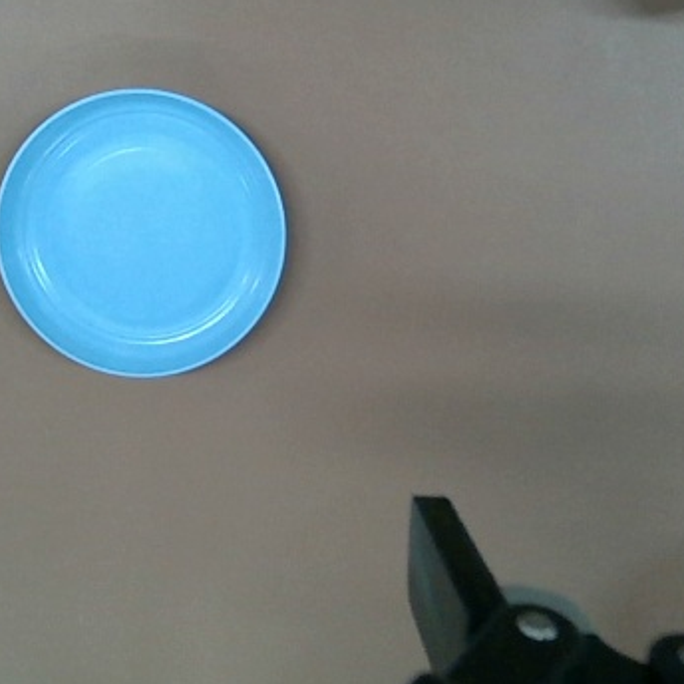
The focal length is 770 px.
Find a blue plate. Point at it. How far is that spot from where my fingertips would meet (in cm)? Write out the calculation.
Where the fingertips would meet: at (190, 513), depth ≈ 16.4 cm
Blue plate: at (142, 215), depth ≈ 54.0 cm
Forward = object depth − fingertip depth = 54.0 − 16.4 = 37.6 cm
Right of the fingertips ≈ -5.9 cm
Down from the fingertips ≈ -7.2 cm
Total distance = √(forward² + right² + down²) = √(37.6² + (-5.9)² + (-7.2)²) = 38.7 cm
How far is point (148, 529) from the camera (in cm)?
58.0
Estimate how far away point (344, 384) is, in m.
0.562
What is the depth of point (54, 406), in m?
0.567
